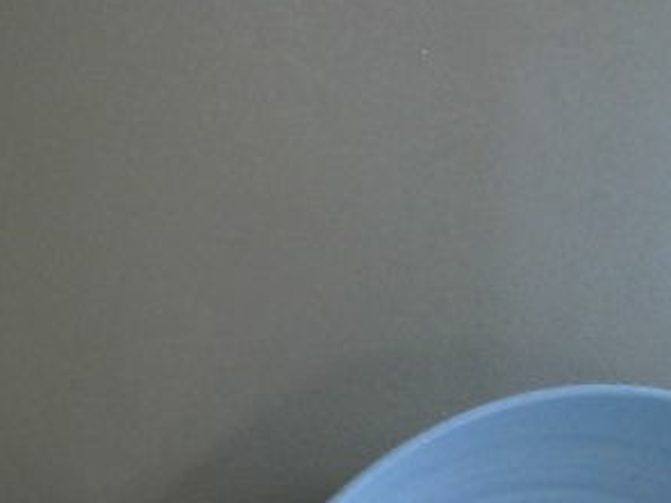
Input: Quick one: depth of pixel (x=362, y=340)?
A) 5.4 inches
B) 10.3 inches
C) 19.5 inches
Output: B)
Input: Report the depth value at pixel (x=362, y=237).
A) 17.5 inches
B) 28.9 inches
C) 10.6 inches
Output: C)
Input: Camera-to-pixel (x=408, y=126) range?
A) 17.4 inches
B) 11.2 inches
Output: B)
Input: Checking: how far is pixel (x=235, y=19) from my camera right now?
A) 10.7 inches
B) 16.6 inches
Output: A)
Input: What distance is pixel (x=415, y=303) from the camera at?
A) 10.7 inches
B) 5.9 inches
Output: A)
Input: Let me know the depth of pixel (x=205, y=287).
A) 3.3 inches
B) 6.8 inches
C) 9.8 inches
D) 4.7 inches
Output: C)
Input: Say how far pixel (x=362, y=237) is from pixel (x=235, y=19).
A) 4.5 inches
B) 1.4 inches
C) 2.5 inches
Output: C)
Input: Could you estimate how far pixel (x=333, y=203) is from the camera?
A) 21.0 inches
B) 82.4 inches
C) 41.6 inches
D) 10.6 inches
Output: D)
